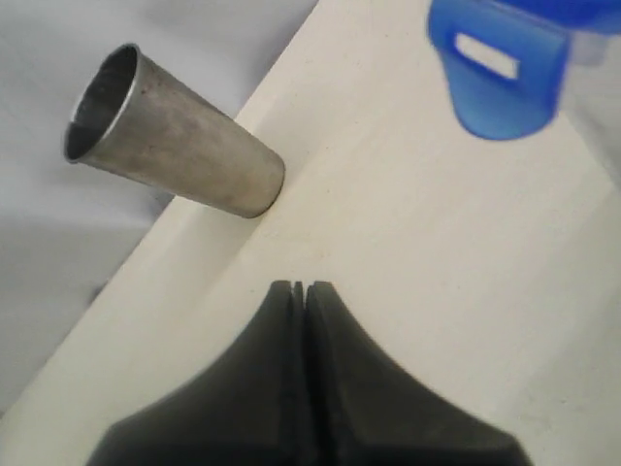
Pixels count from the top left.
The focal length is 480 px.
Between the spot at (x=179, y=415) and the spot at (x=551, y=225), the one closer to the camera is the spot at (x=179, y=415).
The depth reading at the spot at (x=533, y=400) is 210 millimeters.
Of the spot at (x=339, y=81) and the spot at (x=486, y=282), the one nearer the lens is the spot at (x=486, y=282).
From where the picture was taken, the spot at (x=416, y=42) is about 345 millimeters away.
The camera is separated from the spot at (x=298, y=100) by 420 millimeters.
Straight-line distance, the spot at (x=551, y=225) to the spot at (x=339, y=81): 215 millimeters.
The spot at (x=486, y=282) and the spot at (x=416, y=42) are 188 millimeters apart.
